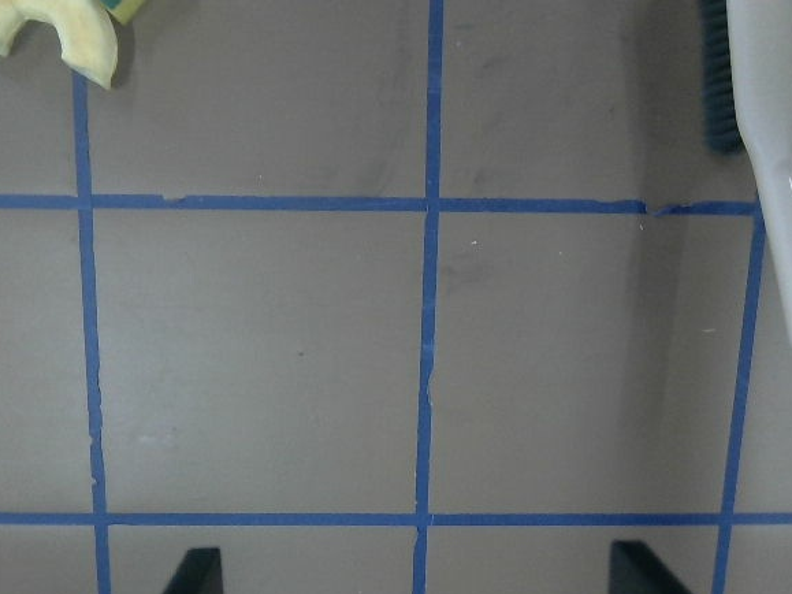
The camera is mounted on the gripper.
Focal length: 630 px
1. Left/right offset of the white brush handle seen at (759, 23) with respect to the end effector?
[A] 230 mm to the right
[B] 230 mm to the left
A
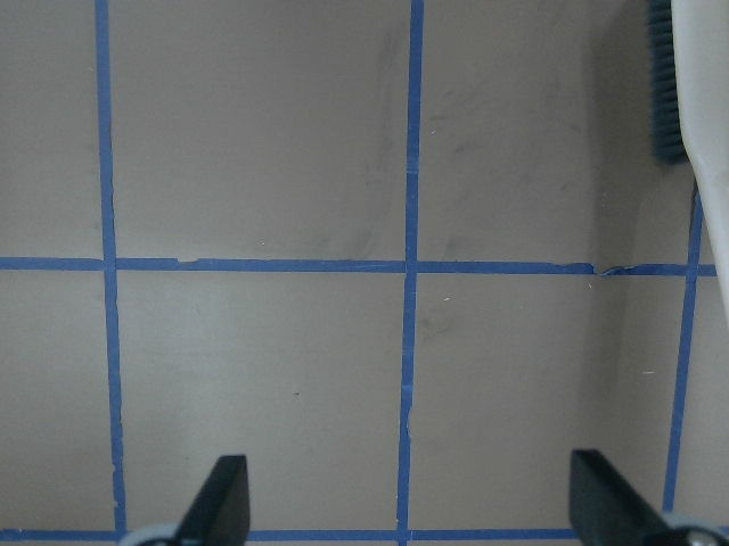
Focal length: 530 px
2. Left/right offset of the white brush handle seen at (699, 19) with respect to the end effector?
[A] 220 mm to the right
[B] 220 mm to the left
A
